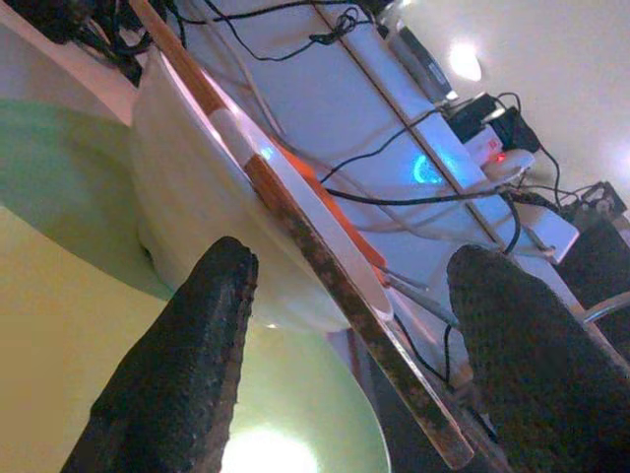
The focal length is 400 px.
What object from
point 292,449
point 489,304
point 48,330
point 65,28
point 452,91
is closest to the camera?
point 489,304

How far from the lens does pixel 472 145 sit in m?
0.59

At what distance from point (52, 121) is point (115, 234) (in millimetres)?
57

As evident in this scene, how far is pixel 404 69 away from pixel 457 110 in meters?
0.13

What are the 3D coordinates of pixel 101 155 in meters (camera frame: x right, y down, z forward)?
(-0.101, -0.041, 0.184)

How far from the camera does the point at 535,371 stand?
0.07 meters

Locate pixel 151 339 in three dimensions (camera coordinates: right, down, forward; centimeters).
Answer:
(-2.8, 1.6, 6.6)

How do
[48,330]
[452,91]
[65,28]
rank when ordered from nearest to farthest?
[48,330] < [65,28] < [452,91]

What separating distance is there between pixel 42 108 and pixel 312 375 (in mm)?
181

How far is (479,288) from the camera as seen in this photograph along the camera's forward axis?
85mm

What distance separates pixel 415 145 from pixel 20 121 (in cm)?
47.5

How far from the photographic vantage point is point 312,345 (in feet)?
0.80

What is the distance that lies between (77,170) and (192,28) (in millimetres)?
395

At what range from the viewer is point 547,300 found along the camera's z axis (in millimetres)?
73

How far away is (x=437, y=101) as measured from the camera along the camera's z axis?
0.52 metres

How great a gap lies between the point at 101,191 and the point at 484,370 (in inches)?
6.33

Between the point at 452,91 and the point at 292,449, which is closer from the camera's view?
the point at 292,449

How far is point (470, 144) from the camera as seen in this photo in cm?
59.4

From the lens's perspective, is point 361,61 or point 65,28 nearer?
point 65,28

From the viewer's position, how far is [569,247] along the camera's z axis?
535mm

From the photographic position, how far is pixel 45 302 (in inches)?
4.44

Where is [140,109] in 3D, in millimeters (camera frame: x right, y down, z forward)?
(-60, -45, 132)

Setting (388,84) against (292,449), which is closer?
(292,449)
